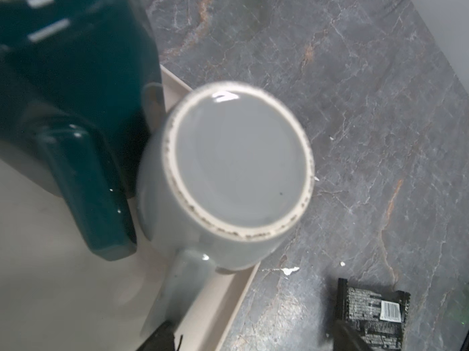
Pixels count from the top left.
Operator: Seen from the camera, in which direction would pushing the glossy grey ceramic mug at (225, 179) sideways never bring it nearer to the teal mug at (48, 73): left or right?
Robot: right
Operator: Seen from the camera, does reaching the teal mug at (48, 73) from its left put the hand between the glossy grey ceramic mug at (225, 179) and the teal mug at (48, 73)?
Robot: no
